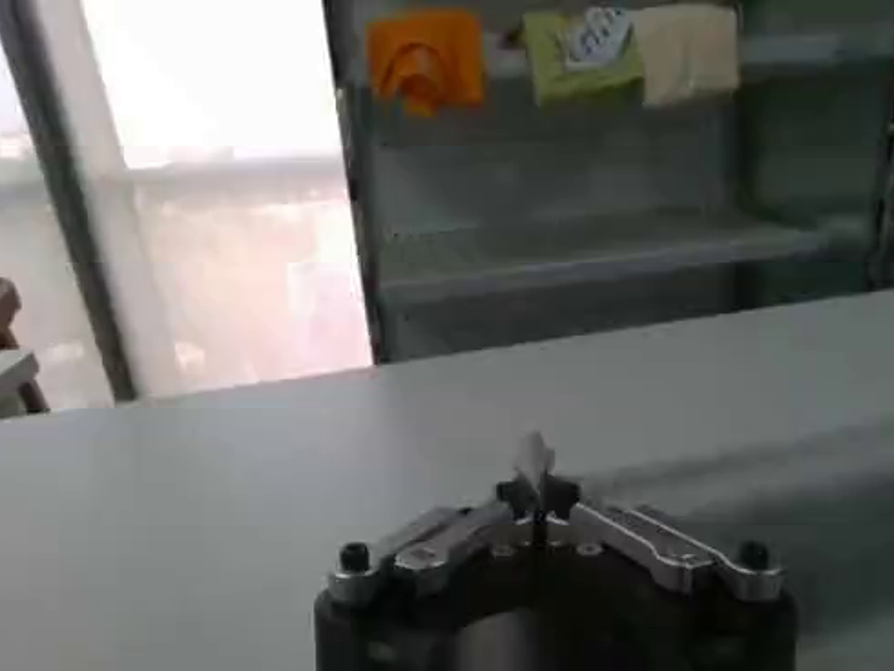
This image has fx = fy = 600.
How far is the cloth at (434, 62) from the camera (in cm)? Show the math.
True size ≈ 17.7 cm
Endpoints: (368, 66), (479, 60)
Size in pixels = √((479 − 368)² + (66 − 60)²) = 111 px
Depth = focal length × true size ÷ size in pixels = 600 × 17.7 ÷ 111 = 95.7 cm
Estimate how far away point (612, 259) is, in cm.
112.3
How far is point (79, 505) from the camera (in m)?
0.361
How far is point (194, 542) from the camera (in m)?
0.321
